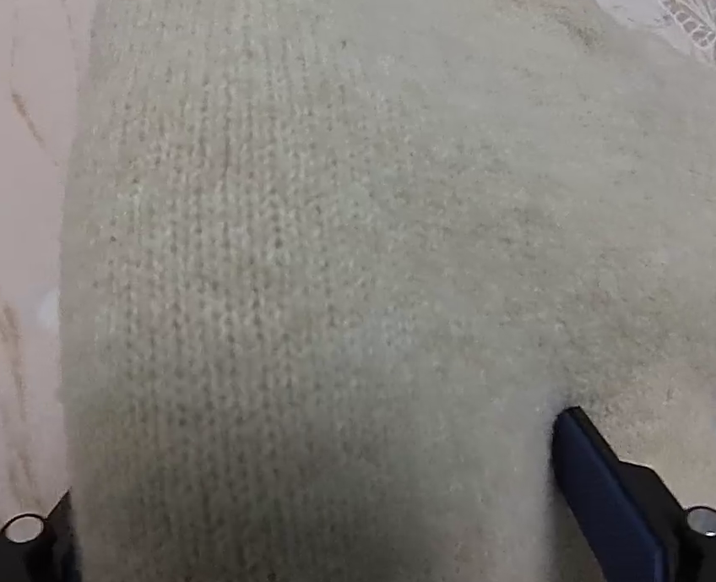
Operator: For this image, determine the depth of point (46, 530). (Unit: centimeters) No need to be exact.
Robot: Approximately 8 centimeters.
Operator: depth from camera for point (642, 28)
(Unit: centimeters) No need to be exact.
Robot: Approximately 24 centimeters.
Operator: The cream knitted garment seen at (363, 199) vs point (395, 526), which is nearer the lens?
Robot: Point (395, 526).
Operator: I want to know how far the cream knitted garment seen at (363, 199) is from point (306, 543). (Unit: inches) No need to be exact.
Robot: Approximately 3 inches.
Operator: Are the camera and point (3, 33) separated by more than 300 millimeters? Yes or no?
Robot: No.
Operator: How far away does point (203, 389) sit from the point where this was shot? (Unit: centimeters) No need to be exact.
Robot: Approximately 9 centimeters.
